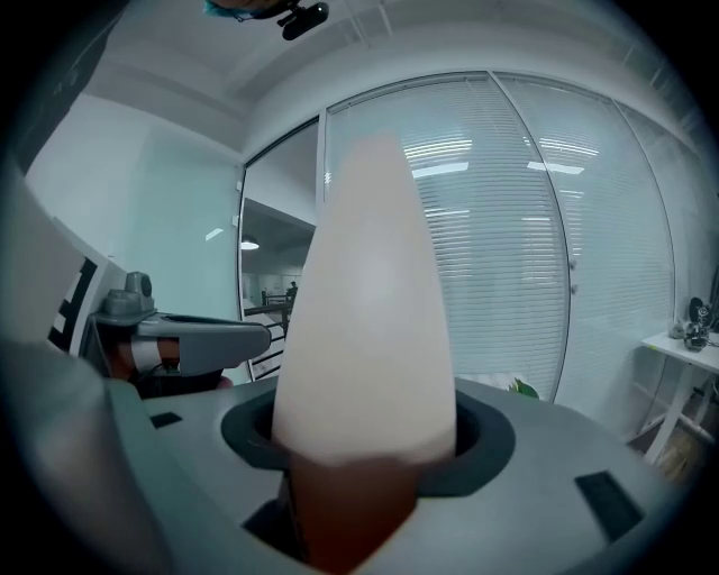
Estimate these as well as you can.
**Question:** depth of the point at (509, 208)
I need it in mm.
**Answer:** 528 mm

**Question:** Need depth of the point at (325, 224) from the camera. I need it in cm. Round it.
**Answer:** 10 cm

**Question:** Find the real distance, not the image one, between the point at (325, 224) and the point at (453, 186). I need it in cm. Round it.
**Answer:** 77 cm

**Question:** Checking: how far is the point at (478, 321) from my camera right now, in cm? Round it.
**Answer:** 60 cm

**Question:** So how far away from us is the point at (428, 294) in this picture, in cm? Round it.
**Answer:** 7 cm

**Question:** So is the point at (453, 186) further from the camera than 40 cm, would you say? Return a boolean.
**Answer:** true

